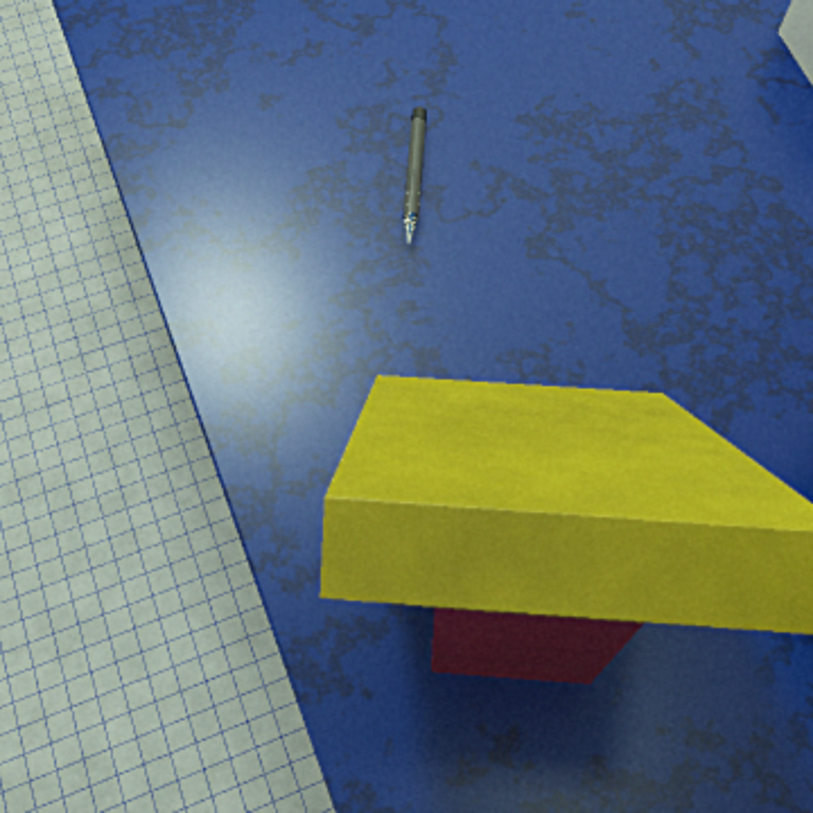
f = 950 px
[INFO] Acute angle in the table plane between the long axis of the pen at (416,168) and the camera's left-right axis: 86 deg
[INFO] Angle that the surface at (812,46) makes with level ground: 90 deg
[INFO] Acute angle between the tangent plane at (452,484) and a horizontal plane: 52 deg
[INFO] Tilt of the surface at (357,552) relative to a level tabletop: 38 deg
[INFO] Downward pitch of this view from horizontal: 63 deg
